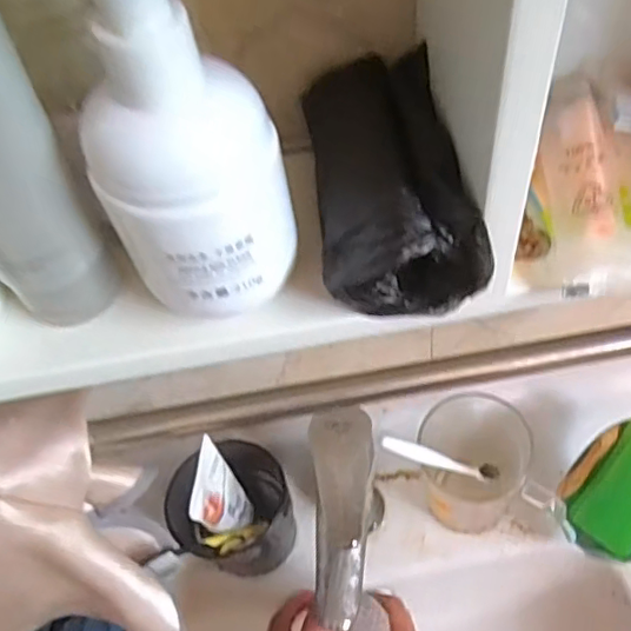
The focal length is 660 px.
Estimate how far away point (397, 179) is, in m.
0.24
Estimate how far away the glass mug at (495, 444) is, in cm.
54.4
